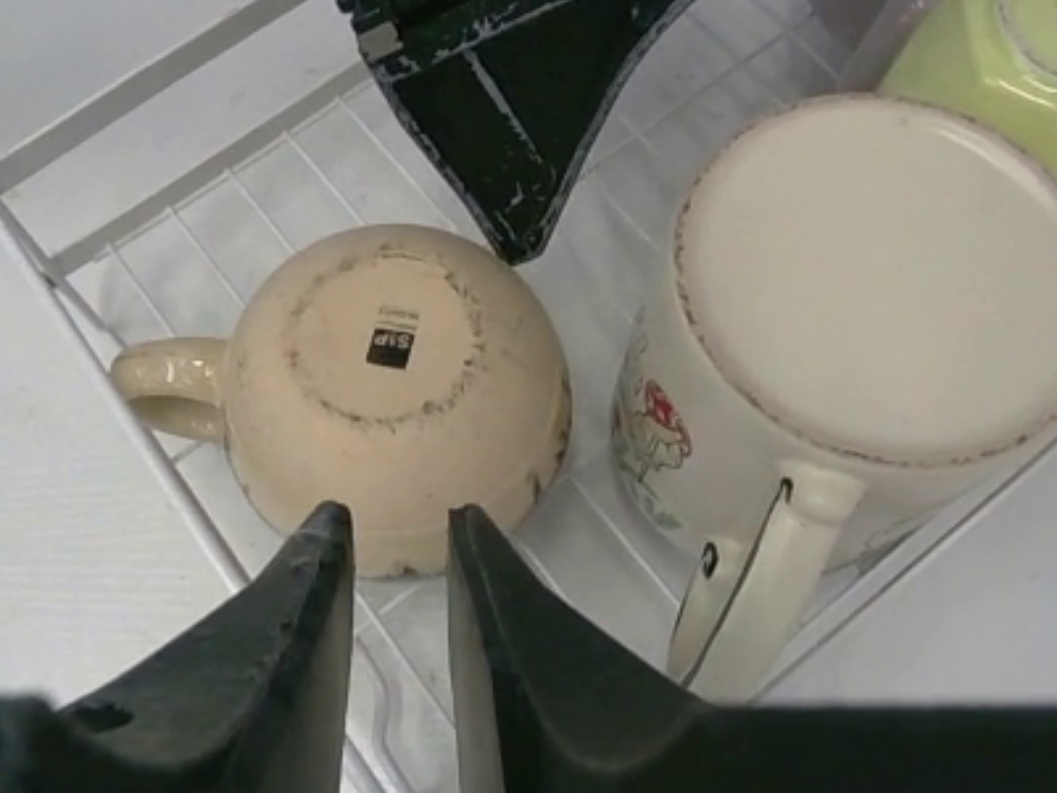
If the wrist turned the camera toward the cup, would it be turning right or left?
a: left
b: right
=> b
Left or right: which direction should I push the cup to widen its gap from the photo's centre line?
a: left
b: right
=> b
